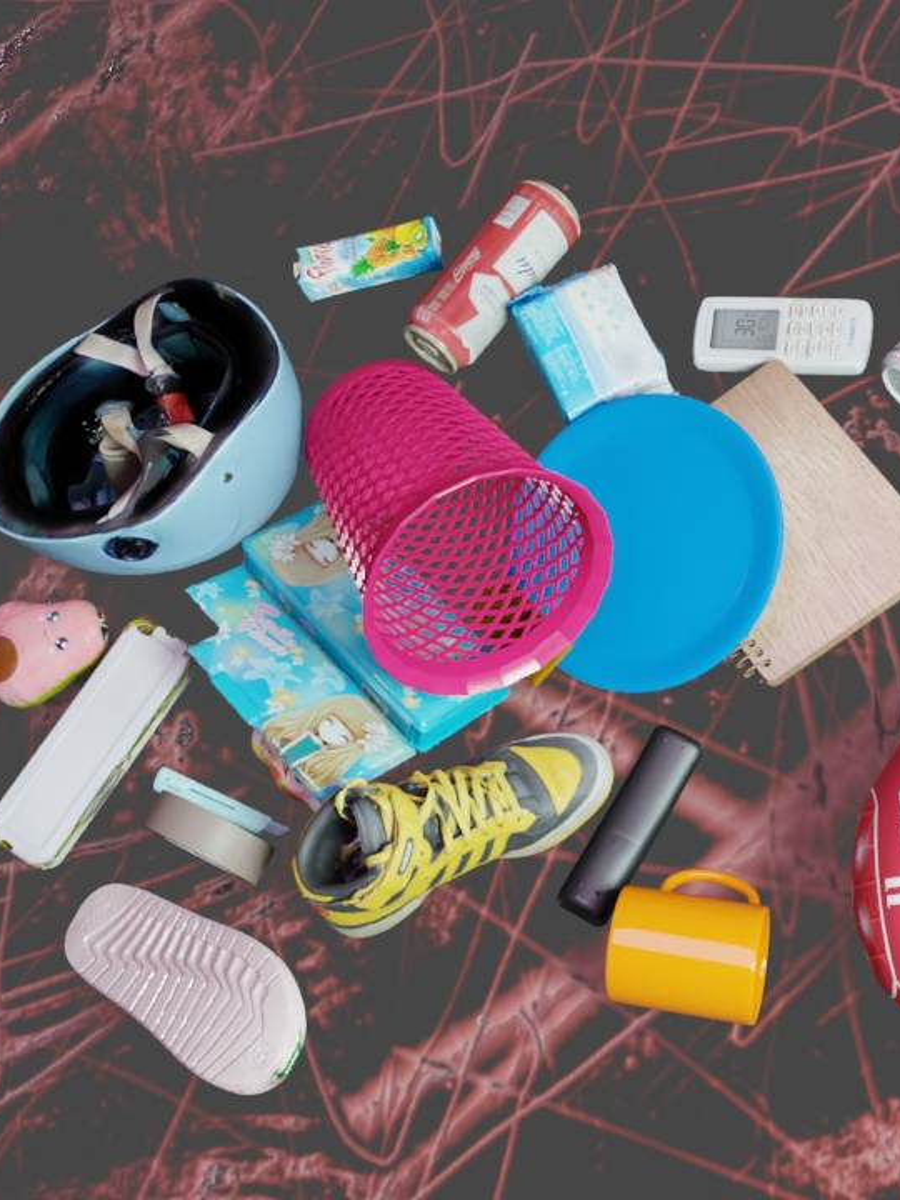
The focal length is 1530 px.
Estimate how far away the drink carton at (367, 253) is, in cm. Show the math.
Edge pixels: (294, 278), (441, 241)
Physical span across the view ≈ 13.0 cm
Apparent span = √((441 − 294)² + (278 − 241)²) = 152 px
Depth = focal length × physical span ÷ apparent span = 1530 × 13.0 ÷ 152 = 130.9 cm
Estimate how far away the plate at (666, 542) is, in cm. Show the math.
Edge pixels: (653, 393), (653, 693)
Physical span across the view ≈ 22.4 cm
Apparent span = 693 − 393 = 300 px
Depth = focal length × physical span ÷ apparent span = 1530 × 22.4 ÷ 300 = 114.2 cm
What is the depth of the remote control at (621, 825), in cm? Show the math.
Edge pixels: (683, 733), (578, 916)
Physical span across the view ≈ 15.0 cm
Apparent span = √((683 − 578)² + (916 − 733)²) = 211 px
Depth = focal length × physical span ÷ apparent span = 1530 × 15.0 ÷ 211 = 108.8 cm
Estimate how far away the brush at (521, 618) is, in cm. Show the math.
Edge pixels: (445, 607), (589, 607)
Physical span across the view ≈ 11.0 cm
Apparent span = 589 − 445 = 144 px
Depth = focal length × physical span ÷ apparent span = 1530 × 11.0 ÷ 144 = 116.9 cm
